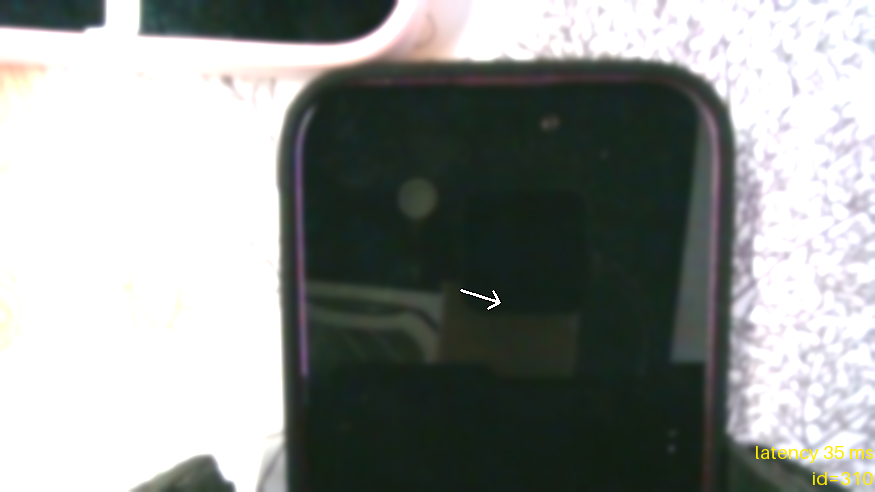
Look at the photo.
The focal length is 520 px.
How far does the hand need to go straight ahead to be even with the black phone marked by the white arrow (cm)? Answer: 1.2cm
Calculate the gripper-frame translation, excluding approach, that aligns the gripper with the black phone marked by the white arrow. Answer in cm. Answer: 0.3cm right, 3.0cm up
